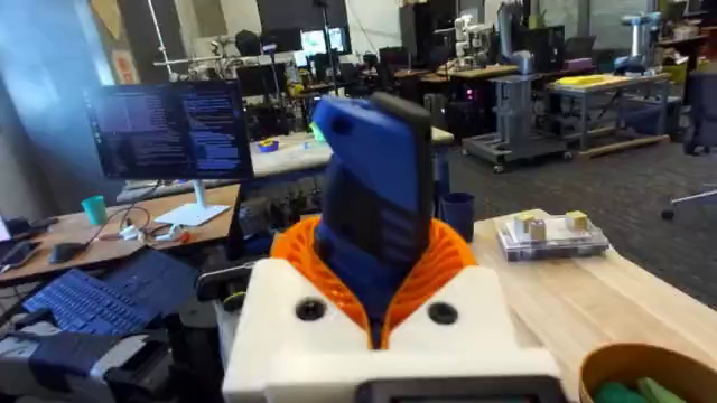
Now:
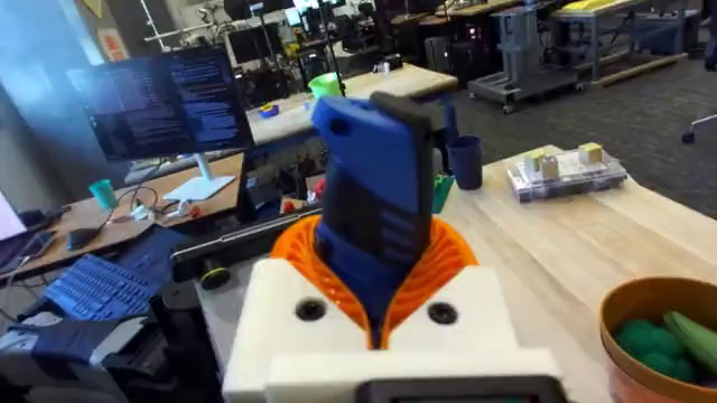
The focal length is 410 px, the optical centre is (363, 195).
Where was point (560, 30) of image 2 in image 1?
[552, 101]
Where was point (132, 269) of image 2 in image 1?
[120, 288]
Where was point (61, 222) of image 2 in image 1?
[46, 234]
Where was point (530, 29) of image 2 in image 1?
[524, 97]
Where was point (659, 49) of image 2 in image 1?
[643, 129]
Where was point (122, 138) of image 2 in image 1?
[124, 157]
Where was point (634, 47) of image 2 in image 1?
[620, 124]
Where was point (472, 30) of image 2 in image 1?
[469, 91]
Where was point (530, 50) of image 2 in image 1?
[523, 116]
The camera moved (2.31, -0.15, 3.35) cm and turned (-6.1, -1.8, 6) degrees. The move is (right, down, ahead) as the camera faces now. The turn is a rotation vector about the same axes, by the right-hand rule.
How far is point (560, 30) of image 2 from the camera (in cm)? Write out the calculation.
Same point in image 1: (552, 101)
Lens distortion: small
Without the rotation = (552, 101) rotated by (6.1, 1.8, -6) degrees = (561, 31)
Shift in x = 561 − 560 = 1 px, too small to triangulate
Depth by eye ≈ 434.0 cm
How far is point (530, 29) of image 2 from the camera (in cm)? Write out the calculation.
Same point in image 1: (524, 97)
Lens distortion: small
Without the rotation = (524, 97) rotated by (6.1, 1.8, -6) degrees = (531, 30)
Shift in x = 531 − 530 = 1 px, too small to triangulate
Depth by eye ≈ 409.7 cm
